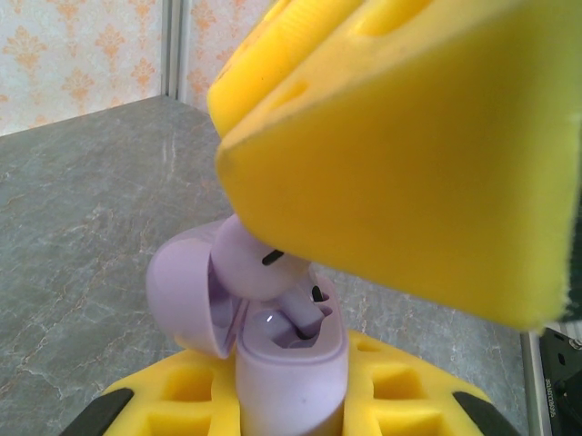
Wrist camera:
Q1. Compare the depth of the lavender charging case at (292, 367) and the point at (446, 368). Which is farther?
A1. The point at (446, 368)

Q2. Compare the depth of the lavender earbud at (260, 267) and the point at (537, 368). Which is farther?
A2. The point at (537, 368)

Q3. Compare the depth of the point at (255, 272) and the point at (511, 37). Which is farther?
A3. The point at (255, 272)

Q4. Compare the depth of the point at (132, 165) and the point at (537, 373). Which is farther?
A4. The point at (132, 165)

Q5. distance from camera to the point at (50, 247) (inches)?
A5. ~14.0 inches

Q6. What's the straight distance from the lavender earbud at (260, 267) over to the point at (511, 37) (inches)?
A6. ~1.8 inches

